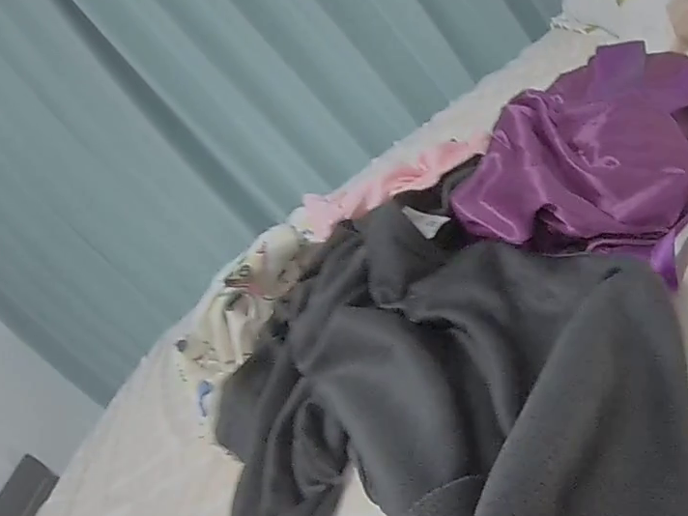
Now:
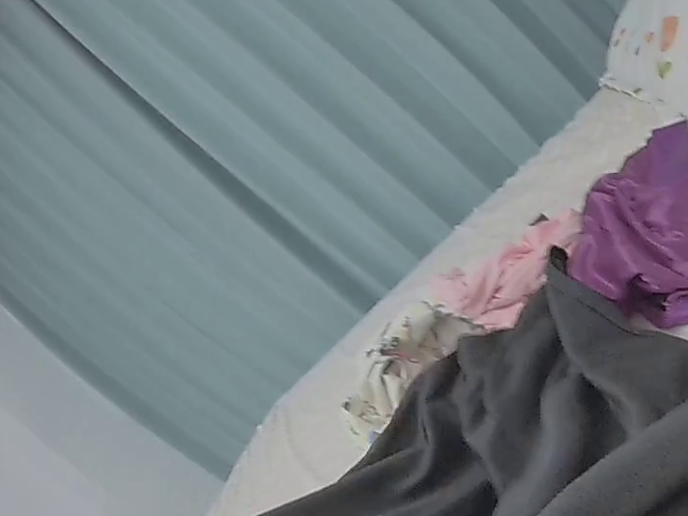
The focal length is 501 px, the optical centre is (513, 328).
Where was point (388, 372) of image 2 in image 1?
[233, 307]
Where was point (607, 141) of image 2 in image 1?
[546, 74]
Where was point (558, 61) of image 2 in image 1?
[514, 5]
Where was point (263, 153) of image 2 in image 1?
[179, 56]
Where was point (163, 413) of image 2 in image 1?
[51, 333]
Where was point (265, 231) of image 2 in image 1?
[171, 143]
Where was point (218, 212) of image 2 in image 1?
[124, 117]
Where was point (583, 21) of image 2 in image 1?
out of view
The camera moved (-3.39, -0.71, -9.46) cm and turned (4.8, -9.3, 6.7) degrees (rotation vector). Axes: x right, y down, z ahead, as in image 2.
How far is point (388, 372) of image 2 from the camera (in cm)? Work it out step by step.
Same point in image 1: (233, 307)
Lens distortion: too large to triangulate
Depth: about 49.3 cm
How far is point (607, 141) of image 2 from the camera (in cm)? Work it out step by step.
Same point in image 1: (546, 74)
Lens distortion: too large to triangulate
Depth: about 76.0 cm
